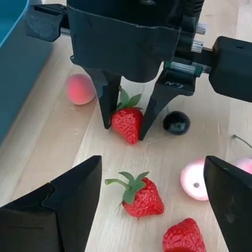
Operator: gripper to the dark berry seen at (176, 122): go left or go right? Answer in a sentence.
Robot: For alignment with the dark berry seen at (176, 122), the direction of travel is right.
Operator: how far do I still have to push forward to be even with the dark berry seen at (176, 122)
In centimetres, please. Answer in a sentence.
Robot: Looking down the gripper's axis, the fingertips are behind the dark berry seen at (176, 122) by 10.4 centimetres.
